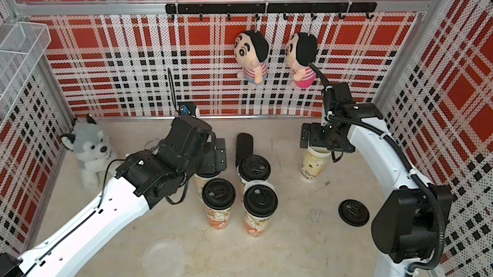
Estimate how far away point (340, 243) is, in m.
0.921
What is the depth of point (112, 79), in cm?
114.6
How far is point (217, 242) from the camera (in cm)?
91.6
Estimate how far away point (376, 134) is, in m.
0.605
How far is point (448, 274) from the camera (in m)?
0.891
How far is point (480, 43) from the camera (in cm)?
78.1
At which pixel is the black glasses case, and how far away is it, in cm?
(245, 142), 113.7 cm
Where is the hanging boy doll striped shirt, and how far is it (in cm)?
(251, 50), 92.9 cm
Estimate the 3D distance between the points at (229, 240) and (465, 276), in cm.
62.3
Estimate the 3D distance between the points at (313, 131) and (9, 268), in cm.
71.6
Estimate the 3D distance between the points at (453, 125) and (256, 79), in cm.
55.7
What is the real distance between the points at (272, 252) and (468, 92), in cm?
65.6
